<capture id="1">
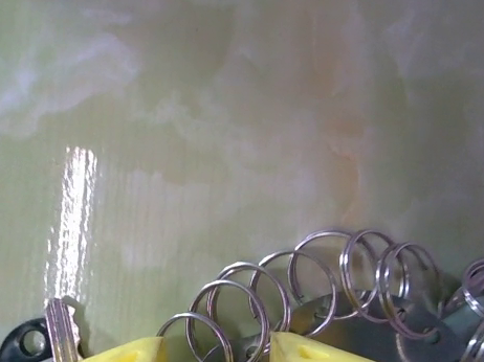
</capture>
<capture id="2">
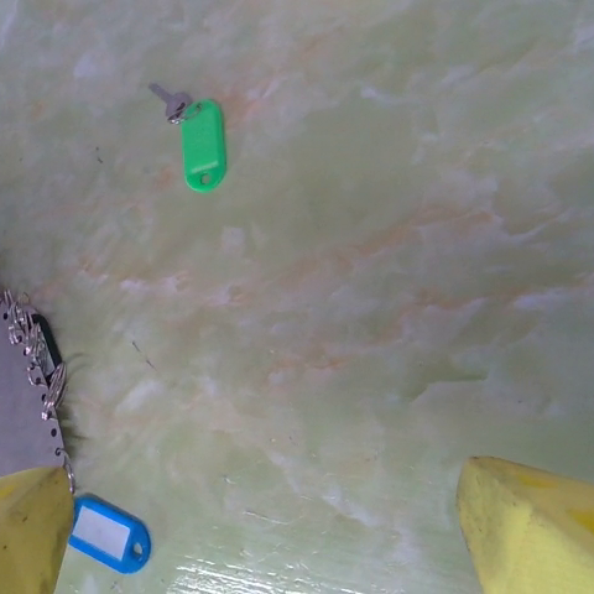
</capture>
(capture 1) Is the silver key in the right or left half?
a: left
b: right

a: left

